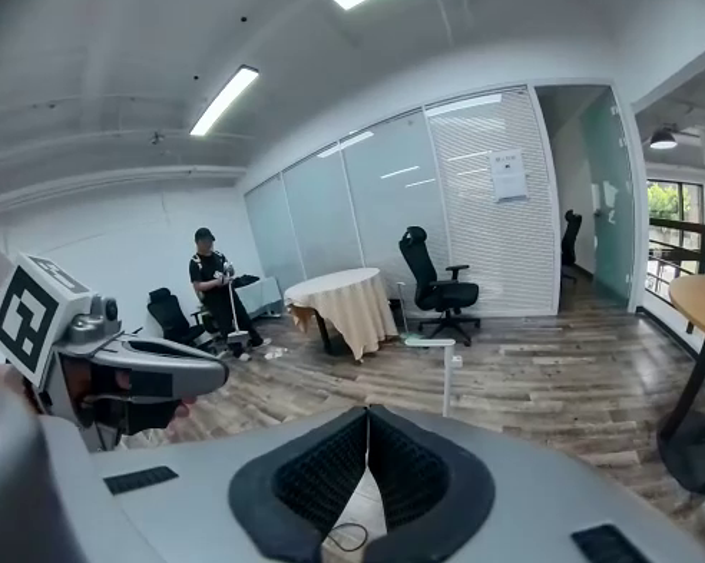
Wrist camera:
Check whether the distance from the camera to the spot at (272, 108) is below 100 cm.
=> no
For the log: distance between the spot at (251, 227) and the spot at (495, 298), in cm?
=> Looks like 396.0 cm.
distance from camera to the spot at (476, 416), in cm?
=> 101.0 cm from the camera.
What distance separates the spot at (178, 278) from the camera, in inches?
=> Its depth is about 111.7 in.
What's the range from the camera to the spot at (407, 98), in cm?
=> About 197.1 cm.
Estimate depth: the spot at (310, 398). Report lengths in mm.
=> The spot at (310, 398) sits about 1531 mm away.
